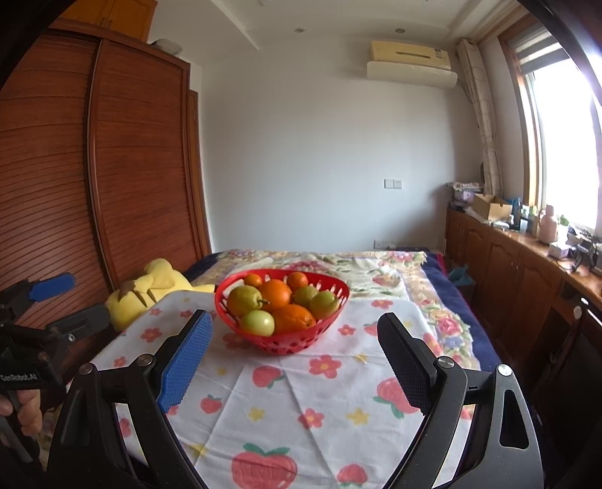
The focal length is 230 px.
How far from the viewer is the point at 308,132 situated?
6.452ft

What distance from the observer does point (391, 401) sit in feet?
0.853

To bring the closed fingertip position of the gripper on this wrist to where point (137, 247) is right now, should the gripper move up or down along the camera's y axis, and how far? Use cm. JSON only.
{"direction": "up", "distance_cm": 4.2}

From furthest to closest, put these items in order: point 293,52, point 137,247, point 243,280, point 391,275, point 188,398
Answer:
point 293,52
point 391,275
point 137,247
point 243,280
point 188,398

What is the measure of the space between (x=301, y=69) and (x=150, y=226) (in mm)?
1948

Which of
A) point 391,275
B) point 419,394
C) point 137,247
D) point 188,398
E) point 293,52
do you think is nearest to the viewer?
point 419,394

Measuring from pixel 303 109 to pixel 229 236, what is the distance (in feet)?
5.062

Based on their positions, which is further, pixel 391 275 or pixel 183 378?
pixel 391 275

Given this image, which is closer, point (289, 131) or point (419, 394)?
point (419, 394)

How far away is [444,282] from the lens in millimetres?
1067

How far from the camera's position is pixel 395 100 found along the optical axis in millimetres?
1686

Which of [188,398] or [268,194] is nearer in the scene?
[188,398]

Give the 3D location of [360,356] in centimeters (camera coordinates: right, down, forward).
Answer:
(11.3, 18.8, 36.0)

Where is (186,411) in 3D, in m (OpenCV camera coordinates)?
(-0.162, 0.242, 0.252)

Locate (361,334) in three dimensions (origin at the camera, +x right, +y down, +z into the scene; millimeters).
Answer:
(129, 167, 419)

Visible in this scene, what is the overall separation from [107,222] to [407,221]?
230.4 centimetres

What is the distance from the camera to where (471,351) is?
57.7cm

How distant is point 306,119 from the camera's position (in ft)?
6.316

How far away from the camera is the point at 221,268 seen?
4.426ft

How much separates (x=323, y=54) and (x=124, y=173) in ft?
6.719

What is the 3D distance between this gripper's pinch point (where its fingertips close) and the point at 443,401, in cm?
9.3

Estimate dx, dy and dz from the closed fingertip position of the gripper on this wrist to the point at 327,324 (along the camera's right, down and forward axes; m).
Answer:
(0.048, 0.079, 0.206)

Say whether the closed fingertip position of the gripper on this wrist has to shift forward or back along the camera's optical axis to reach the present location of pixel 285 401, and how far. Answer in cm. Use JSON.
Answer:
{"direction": "forward", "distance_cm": 15.5}

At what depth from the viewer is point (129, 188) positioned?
2.752ft

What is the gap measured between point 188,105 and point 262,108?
39.24 inches

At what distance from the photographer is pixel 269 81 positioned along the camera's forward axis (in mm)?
1841

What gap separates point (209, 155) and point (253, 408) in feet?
8.085
